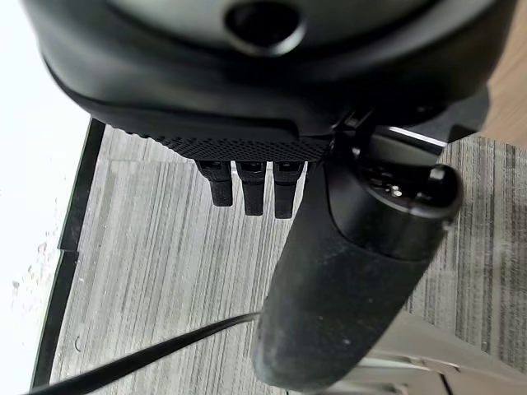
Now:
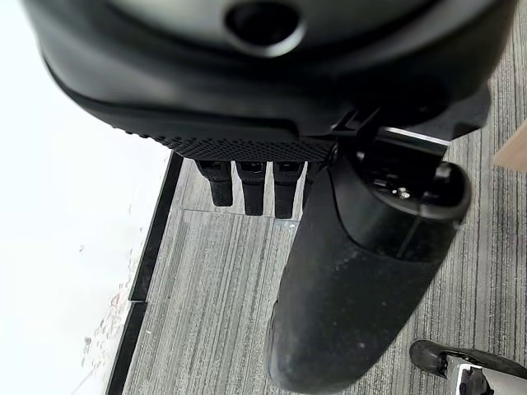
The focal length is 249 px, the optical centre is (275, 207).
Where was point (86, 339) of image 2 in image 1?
[14, 283]
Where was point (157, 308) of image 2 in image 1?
[89, 256]
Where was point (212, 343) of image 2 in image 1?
[142, 283]
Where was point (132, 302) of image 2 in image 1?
[62, 251]
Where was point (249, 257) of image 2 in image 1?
[175, 203]
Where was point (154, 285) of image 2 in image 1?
[85, 236]
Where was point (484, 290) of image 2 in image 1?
hidden
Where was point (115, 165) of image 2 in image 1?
[28, 111]
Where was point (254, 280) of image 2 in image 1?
[180, 223]
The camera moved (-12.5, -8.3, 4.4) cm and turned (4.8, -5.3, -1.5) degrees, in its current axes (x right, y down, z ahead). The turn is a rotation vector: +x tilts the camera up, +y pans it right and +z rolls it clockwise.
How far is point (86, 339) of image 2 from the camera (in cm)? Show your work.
Match in image 1: (14, 283)
Lens distortion: small
Without the rotation = (14, 283) rotated by (-4.8, 5.3, 1.5) degrees = (50, 292)
Shift in y = 292 − 339 = -47 px
Pixels from centre = 292 − 207 = 85 px
Depth = (focal length × move down − pixels from centre × move ahead) ÷ shift = (249 × (-8.3) − 85 × 4.4) ÷ (-47) = (-2066.7 − 374) ÷ (-47) = -2440.7 ÷ (-47) = 51.9 cm
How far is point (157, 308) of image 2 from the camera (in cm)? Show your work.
Match in image 1: (89, 256)
Lens distortion: small
Without the rotation = (89, 256) rotated by (-4.8, 5.3, 1.5) degrees = (118, 270)
Shift in x = 118 − 157 = -39 px
Pixels from centre = 118 − 275 = -157 px
Depth = (focal length × move right − pixels from centre × move ahead) ÷ shift = (249 × (-12.5) − (-157) × 4.4) ÷ (-39) = (-3112.5 − (-690.8)) ÷ (-39) = -2421.7 ÷ (-39) = 62.1 cm
